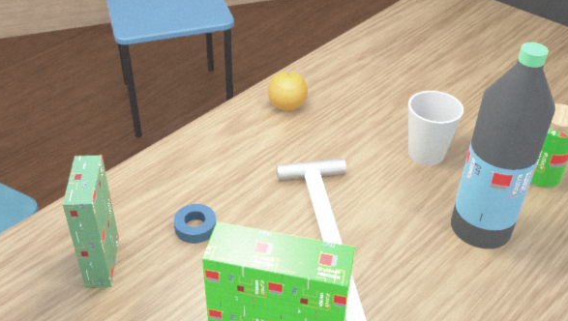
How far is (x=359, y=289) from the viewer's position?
0.924 meters

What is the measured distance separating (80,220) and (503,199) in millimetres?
559

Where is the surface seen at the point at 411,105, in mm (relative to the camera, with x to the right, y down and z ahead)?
(208, -89, 1095)

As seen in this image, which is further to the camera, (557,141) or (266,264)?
(557,141)

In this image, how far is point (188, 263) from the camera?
0.950 meters

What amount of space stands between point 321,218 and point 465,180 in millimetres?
211

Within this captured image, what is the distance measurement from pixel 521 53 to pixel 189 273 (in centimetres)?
52.3

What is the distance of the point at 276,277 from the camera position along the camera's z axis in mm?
711

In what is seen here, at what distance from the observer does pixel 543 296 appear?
3.033 ft

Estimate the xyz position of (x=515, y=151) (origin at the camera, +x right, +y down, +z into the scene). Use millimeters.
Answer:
(292, -12, 861)

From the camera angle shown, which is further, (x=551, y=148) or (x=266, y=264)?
(x=551, y=148)

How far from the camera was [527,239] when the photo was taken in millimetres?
1001

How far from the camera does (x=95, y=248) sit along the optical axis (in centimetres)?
85.9

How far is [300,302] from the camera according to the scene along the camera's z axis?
730mm

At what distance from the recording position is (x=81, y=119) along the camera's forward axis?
8.864 ft

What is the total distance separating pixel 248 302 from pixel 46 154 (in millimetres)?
1999
